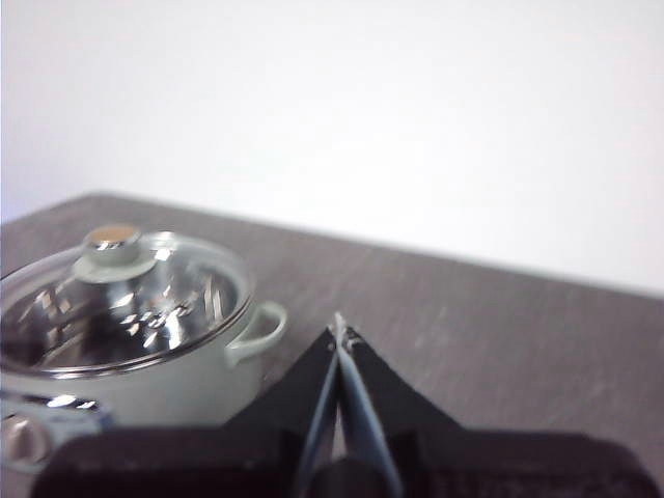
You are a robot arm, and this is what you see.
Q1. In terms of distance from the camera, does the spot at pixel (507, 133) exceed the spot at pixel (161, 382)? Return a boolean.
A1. true

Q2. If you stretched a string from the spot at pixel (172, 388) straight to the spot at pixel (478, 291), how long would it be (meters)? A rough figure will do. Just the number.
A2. 0.51

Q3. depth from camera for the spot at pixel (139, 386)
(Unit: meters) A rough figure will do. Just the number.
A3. 0.35

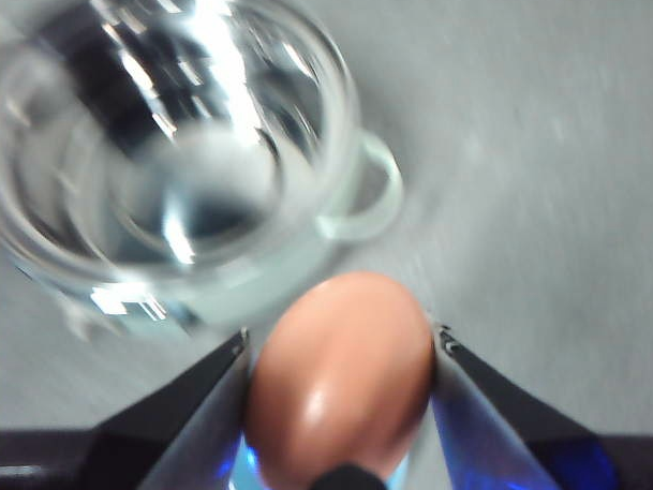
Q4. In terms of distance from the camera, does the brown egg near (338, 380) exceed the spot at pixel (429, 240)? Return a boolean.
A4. false

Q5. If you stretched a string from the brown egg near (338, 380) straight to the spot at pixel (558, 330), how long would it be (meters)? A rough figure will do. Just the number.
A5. 0.36

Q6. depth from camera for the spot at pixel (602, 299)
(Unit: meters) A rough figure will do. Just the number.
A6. 0.41

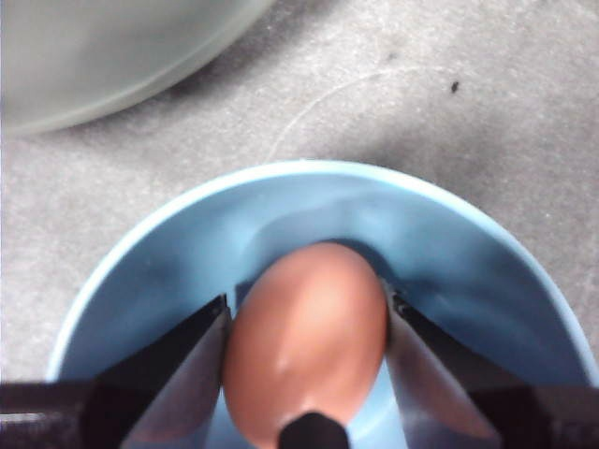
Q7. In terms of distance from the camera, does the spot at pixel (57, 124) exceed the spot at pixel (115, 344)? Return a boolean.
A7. true

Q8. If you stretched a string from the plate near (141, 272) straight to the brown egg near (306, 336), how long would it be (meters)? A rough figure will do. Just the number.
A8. 0.04

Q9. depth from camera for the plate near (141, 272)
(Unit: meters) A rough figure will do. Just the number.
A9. 0.10

